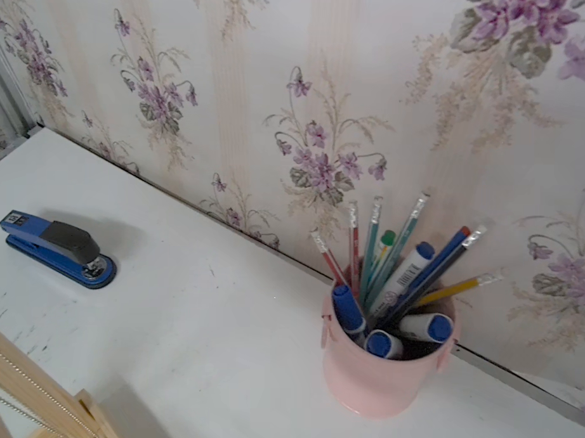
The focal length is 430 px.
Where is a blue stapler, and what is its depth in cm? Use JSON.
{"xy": [57, 243], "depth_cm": 46.4}
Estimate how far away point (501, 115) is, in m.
0.288
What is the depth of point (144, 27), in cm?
42.6
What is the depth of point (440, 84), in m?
0.298
